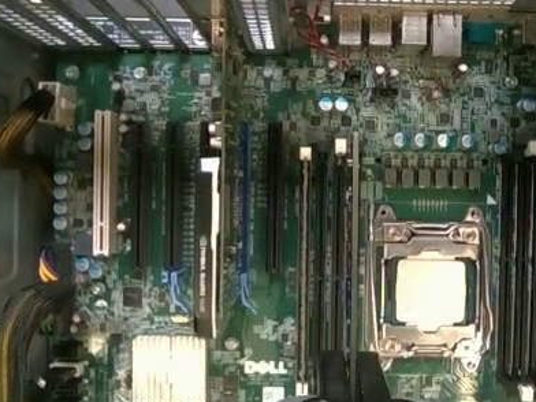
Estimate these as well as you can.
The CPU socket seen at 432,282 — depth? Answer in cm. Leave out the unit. 32.7
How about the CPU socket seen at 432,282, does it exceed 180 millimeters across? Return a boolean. false
